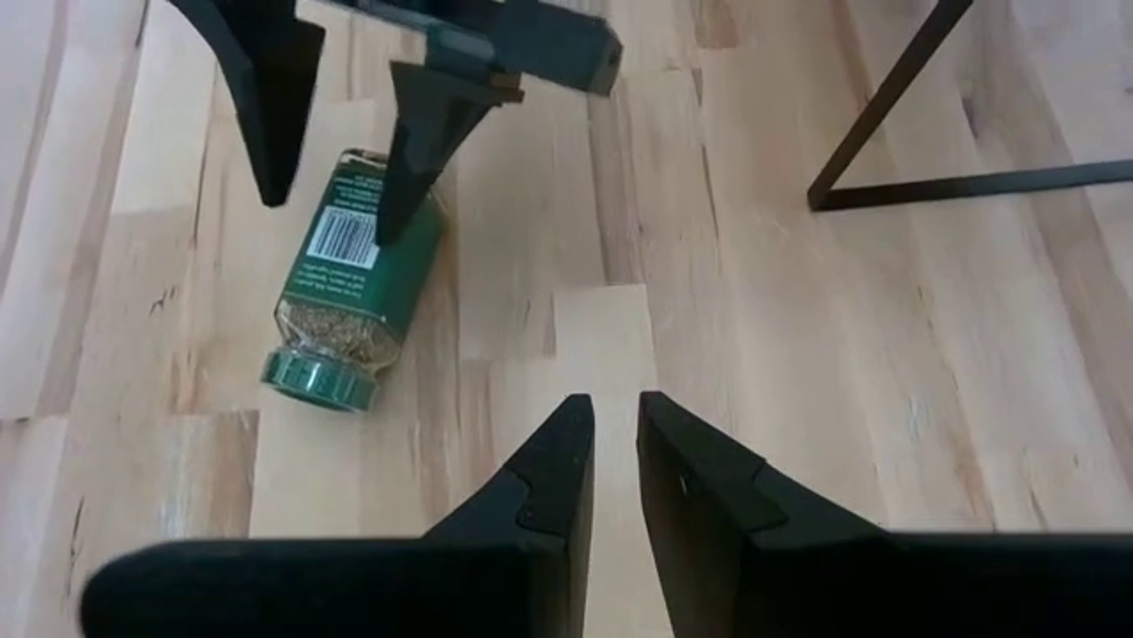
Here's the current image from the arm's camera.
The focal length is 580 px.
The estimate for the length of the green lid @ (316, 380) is 0.043 m.
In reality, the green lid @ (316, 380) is 0.018 m wide.
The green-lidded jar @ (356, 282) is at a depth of 0.228 m.
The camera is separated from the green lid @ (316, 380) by 0.225 m.
